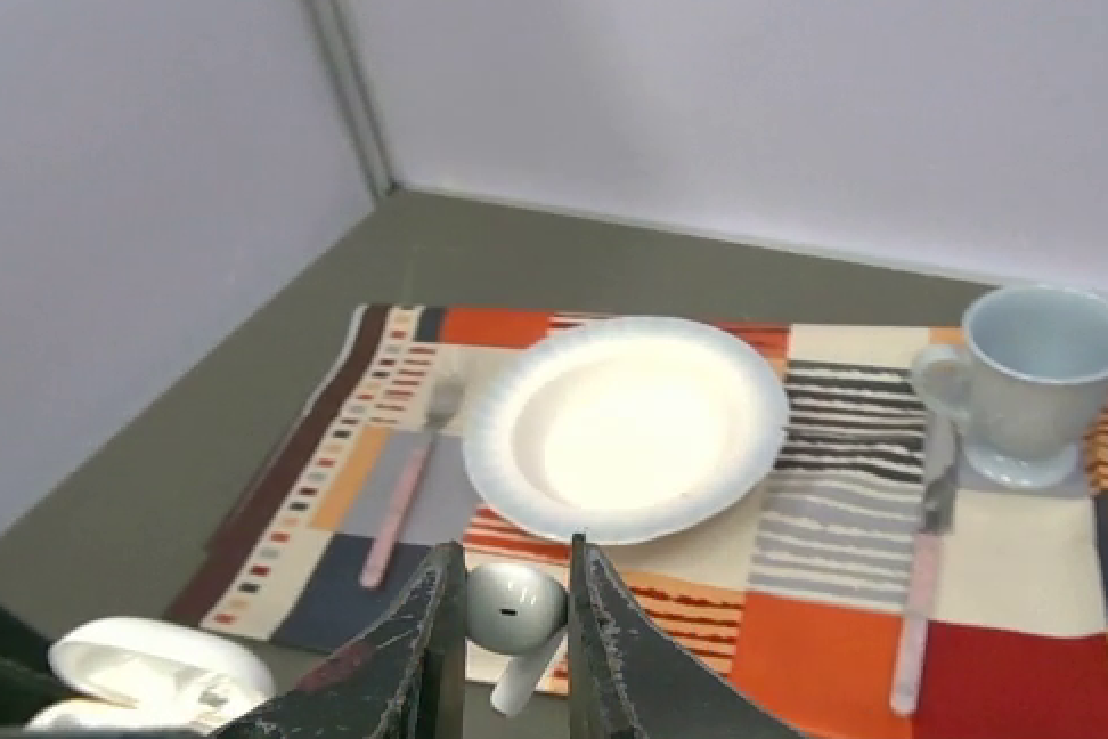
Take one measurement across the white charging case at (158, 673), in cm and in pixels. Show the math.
Actual size ≈ 5.3 cm
Endpoints: (54, 672), (270, 675)
Size in the image = √((270 - 54)² + (675 - 672)²) = 216 px
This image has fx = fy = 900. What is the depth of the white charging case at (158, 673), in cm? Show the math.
Depth = focal length × actual size / size in the image = 900 × 5.3 / 216 = 22.1 cm
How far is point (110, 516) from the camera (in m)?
0.659
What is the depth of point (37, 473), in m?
0.736
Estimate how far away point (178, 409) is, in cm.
73.8
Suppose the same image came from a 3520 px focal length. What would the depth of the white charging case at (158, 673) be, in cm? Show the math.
Depth = focal length × actual size / size in the image = 3520 × 5.3 / 216 = 86.4 cm
